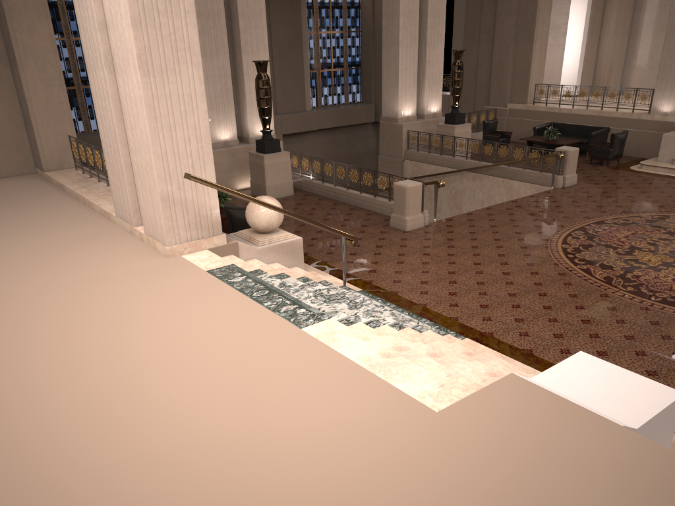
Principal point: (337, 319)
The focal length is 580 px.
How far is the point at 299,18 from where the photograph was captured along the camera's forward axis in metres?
20.7

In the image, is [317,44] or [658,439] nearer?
[658,439]

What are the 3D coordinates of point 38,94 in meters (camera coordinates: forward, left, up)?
(10.24, 5.27, 3.97)

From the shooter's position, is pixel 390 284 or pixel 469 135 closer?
pixel 390 284

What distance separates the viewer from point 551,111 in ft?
57.7

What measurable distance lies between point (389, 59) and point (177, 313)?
13.1 m

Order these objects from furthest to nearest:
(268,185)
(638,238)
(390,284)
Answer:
(268,185), (638,238), (390,284)

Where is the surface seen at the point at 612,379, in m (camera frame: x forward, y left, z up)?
(4.32, -2.05, -0.44)

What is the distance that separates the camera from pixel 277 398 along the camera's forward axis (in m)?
3.94

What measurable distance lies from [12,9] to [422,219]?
7.74m

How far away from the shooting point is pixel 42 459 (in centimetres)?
343

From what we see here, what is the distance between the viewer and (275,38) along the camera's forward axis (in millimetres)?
20397

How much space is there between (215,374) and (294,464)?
1205mm

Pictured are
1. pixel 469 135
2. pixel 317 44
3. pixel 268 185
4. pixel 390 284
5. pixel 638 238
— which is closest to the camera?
pixel 390 284

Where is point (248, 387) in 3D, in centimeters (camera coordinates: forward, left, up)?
(407, 62, -48)

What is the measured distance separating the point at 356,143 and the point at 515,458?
2266 centimetres

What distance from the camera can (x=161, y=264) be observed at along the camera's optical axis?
6.40 m

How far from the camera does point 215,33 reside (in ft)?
40.9

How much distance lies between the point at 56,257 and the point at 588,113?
50.4 feet

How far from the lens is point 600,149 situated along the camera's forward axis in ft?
48.5

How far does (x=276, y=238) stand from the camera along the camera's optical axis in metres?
7.51

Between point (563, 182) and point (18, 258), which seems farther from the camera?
point (563, 182)

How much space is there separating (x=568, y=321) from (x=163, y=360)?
15.9 ft
